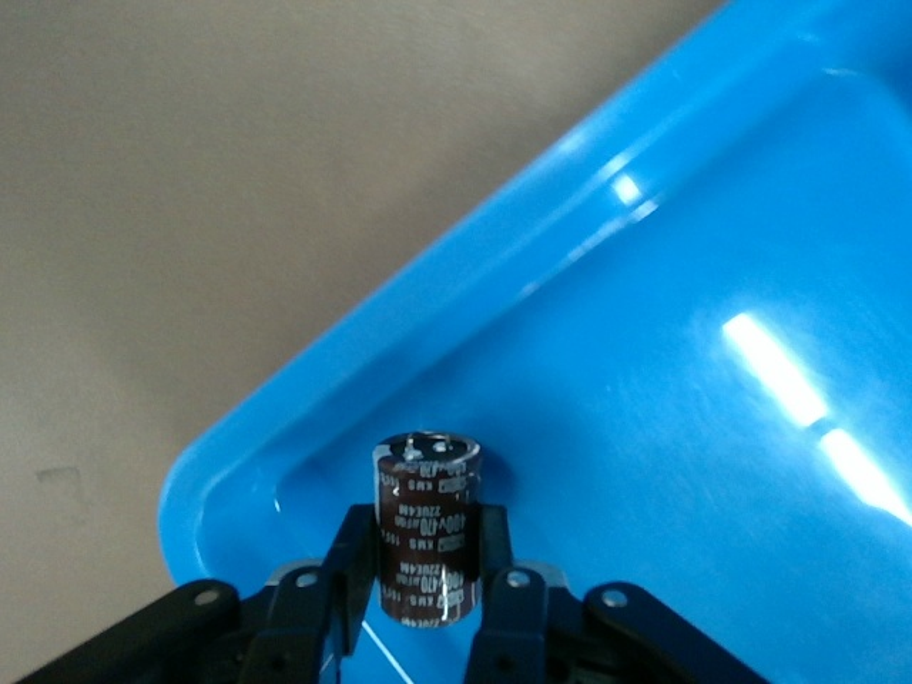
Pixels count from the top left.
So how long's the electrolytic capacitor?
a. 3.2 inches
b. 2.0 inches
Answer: b. 2.0 inches
